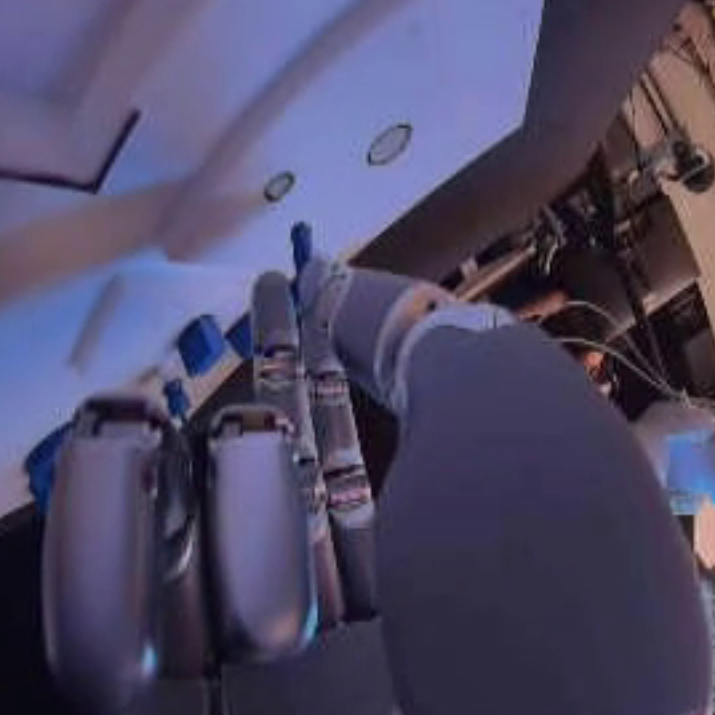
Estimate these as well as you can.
Report the depth value at the spot at pixel (x=294, y=57).

~3.5 inches

Hey, which is nearer the camera, the spot at pixel (x=353, y=228) or the spot at pixel (x=276, y=78)?

The spot at pixel (x=276, y=78)

Which one is deeper in the image, the spot at pixel (x=268, y=142) or the spot at pixel (x=662, y=244)?

The spot at pixel (x=662, y=244)

How far does the camera sit from the spot at pixel (x=462, y=113)?

~6.6 inches

Guess how far the spot at pixel (x=601, y=52) is from the lens.

~6.8 inches

The spot at pixel (x=462, y=113) from the spot at pixel (x=601, y=52), distance?

~4.7 inches

What's the length of the vector from the spot at pixel (x=662, y=244) to the spot at pixel (x=276, y=78)?

~61.1 inches

